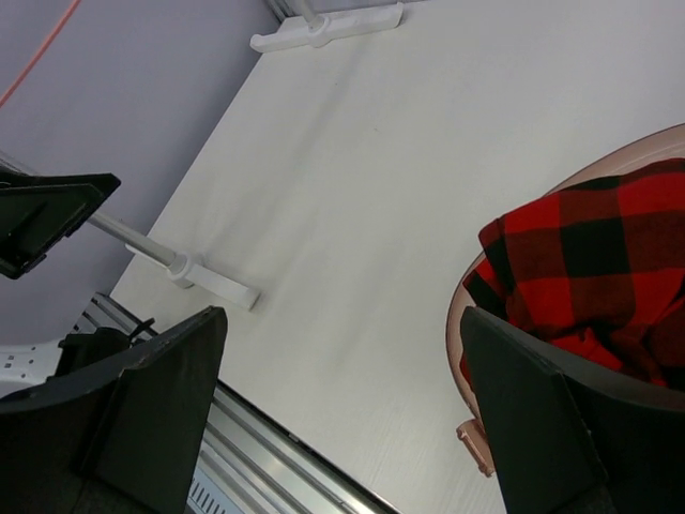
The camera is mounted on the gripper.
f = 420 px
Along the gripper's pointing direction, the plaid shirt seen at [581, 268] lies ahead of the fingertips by 9.9 centimetres.
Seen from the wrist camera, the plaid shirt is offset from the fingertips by 16.4 centimetres to the right.
